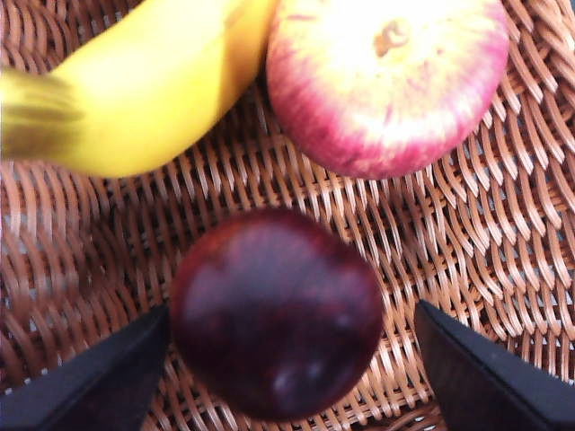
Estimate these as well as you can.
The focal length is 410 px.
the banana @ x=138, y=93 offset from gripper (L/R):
Left by 40 mm
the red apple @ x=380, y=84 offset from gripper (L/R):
Right by 22 mm
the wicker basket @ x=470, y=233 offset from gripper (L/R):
Right by 70 mm
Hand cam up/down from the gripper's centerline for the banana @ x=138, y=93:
Up
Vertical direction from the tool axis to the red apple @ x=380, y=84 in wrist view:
Up
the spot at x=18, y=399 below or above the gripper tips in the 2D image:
Below
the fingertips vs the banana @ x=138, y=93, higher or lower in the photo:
Lower
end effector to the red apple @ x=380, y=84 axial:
7 mm
